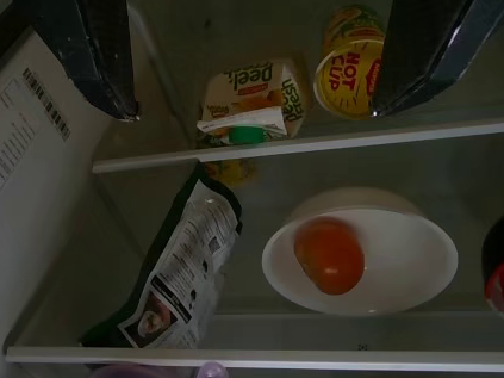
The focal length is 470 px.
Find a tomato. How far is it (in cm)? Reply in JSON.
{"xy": [327, 247], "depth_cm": 42.4}
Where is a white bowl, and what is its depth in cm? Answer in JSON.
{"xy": [411, 254], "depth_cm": 43.0}
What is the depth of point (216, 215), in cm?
42.6
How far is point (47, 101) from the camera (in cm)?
41.1
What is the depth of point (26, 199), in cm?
37.6
